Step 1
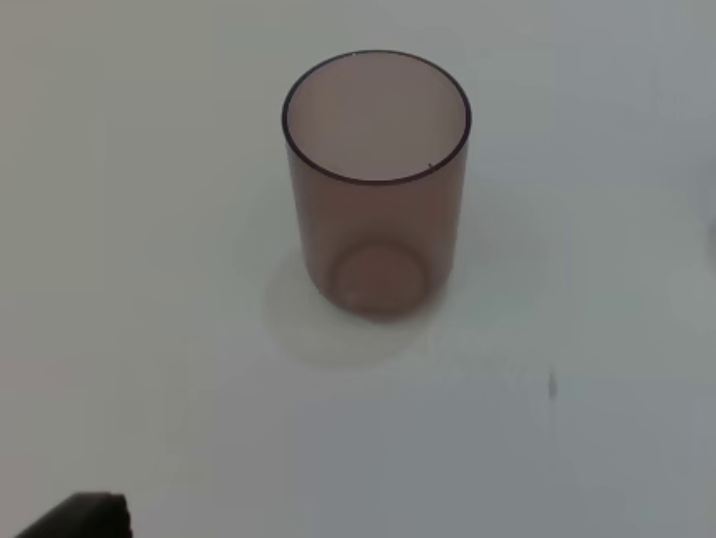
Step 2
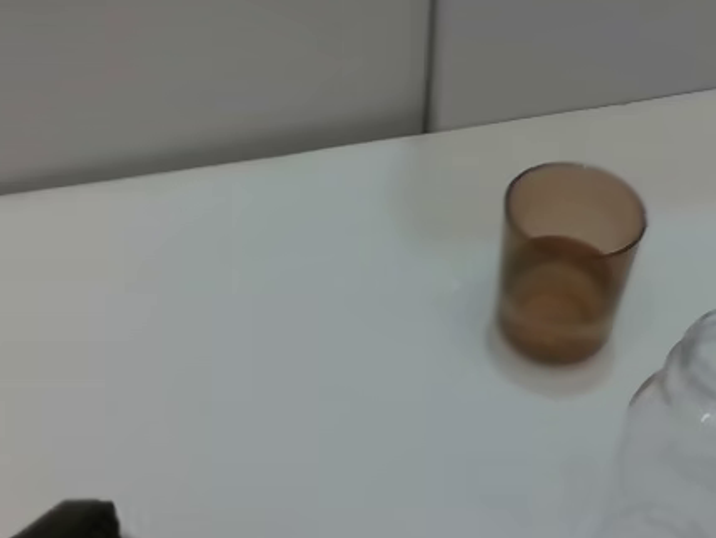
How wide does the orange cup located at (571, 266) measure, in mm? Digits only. 60
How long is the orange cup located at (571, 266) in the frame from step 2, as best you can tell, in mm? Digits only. 100
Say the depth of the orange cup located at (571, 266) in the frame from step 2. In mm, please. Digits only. 459
